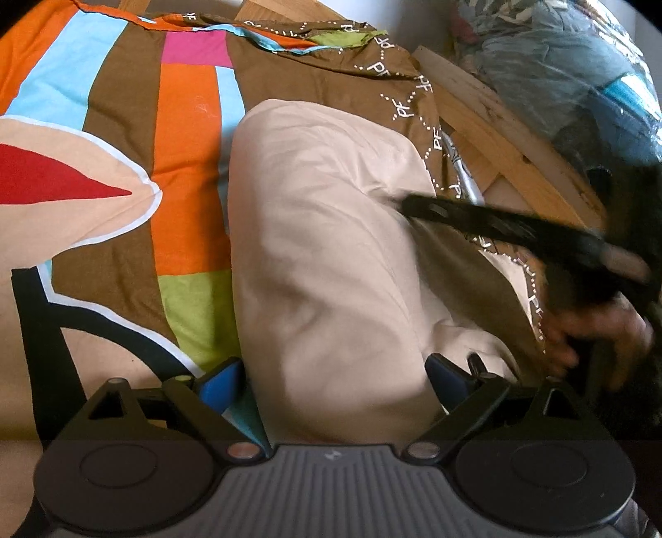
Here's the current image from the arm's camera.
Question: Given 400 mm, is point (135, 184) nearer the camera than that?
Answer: Yes.

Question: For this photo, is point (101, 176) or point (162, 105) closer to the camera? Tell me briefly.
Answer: That's point (101, 176).

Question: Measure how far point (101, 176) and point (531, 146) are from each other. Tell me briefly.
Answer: I'd say 594 mm.

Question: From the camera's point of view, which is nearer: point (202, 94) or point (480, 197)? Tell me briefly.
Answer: Looks like point (202, 94).

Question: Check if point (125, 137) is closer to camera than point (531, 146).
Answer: Yes.

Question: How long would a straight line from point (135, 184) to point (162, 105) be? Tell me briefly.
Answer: Looks like 92 mm.

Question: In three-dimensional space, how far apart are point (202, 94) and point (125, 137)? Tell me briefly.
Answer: approx 97 mm

